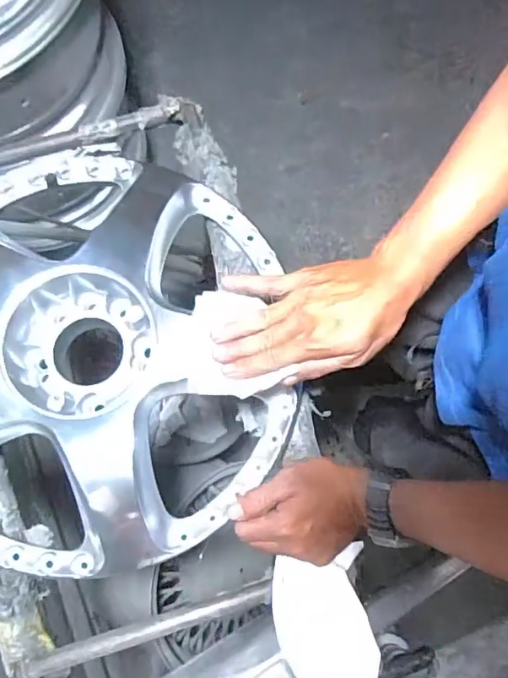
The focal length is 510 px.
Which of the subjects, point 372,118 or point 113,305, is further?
point 372,118

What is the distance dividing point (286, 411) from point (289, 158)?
103.5 centimetres

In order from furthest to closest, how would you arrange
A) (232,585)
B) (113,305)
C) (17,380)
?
(232,585)
(113,305)
(17,380)

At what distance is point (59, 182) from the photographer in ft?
1.831

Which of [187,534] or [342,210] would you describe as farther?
[342,210]

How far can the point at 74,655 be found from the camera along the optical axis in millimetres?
445

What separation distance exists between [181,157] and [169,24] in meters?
1.167

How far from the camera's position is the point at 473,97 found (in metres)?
1.420

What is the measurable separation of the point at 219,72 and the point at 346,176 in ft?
1.490

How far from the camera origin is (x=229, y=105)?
139.9 centimetres

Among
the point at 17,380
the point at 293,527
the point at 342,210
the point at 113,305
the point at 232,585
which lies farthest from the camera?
the point at 342,210

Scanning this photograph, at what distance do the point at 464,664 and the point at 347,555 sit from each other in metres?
0.886

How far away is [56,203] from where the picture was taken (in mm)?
555

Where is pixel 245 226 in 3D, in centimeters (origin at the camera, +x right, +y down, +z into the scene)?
(-0.9, -11.5, 55.1)

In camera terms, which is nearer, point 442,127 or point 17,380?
point 17,380

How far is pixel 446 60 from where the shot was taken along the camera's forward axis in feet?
4.748

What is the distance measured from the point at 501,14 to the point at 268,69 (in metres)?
0.659

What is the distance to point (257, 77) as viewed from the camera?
146.4cm

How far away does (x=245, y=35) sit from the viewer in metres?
1.519

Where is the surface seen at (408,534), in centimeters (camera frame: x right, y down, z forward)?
(12.9, 16.6, 41.3)

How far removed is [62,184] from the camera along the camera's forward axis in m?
0.558

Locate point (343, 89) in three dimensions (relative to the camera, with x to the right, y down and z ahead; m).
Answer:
(0.239, -0.658, 1.433)

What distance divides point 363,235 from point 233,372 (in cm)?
100.3
